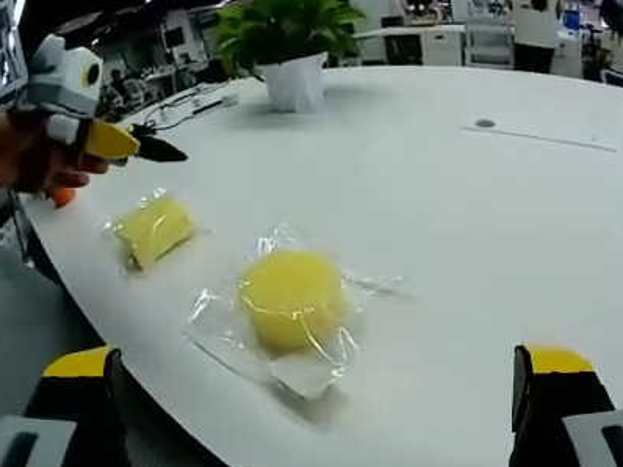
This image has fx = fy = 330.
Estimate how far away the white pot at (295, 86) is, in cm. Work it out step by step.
Actual size: about 13.4 cm
Opposite edges: (270, 92), (324, 80)
Size in the image = sqrt((324 - 270)^2 + (92 - 80)^2) = 55 px
Distance = focal length * actual size / size in the image = 330 * 13.4 / 55 = 80.4 cm
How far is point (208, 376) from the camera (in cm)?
21.7
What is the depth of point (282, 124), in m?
0.735
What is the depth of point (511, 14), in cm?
200.9
